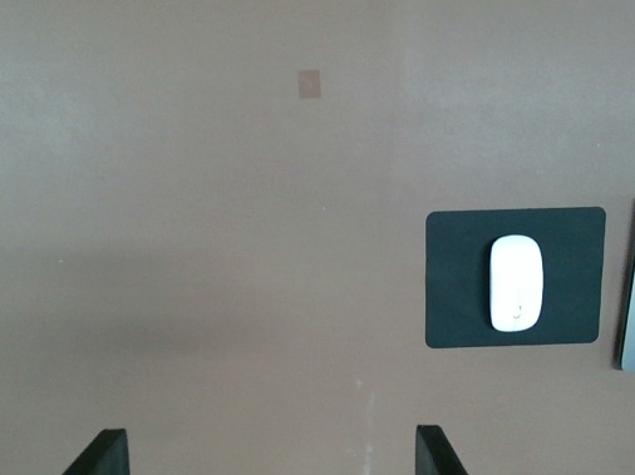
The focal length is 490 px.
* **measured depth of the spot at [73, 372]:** 22.3 in
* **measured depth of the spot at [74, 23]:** 20.3 in
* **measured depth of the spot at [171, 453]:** 23.0 in
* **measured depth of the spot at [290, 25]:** 20.6 in
